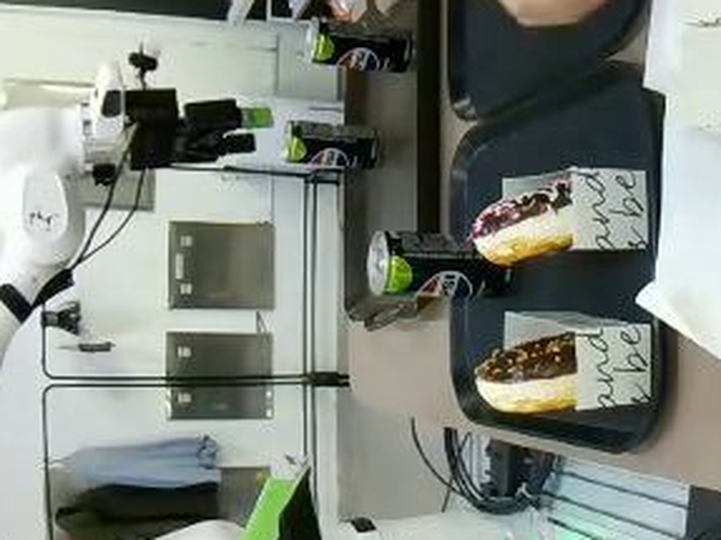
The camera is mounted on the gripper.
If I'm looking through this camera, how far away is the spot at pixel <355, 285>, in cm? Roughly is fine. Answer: Close to 118cm.
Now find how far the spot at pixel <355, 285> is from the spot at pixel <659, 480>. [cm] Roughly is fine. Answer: Around 51cm.
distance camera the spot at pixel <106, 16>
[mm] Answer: I'd say 4718mm.
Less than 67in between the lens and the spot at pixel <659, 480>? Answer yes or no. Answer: Yes.
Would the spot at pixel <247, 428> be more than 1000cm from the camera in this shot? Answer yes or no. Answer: No.
